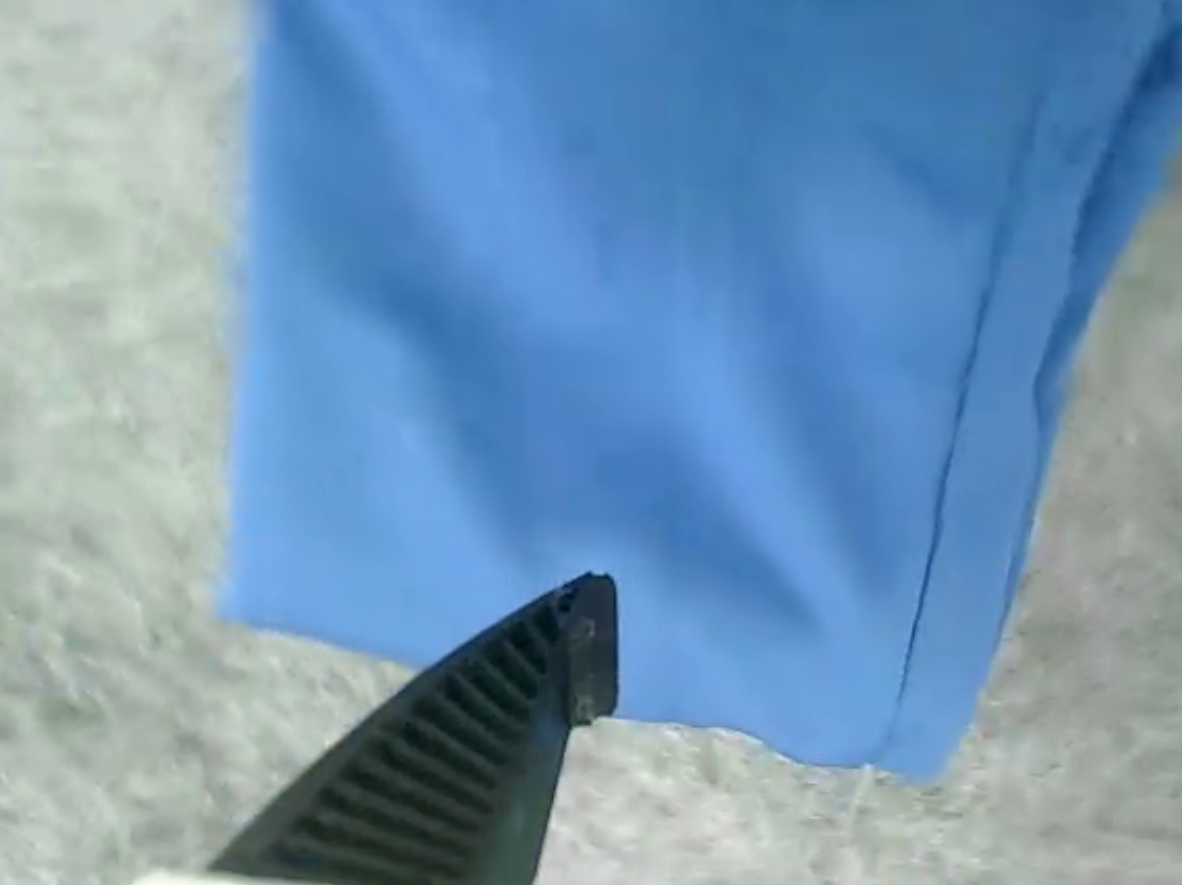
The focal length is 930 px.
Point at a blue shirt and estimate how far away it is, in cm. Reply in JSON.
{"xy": [664, 309], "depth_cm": 18.4}
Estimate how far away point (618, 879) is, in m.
0.239
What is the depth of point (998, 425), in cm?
18.9
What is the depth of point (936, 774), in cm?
22.2
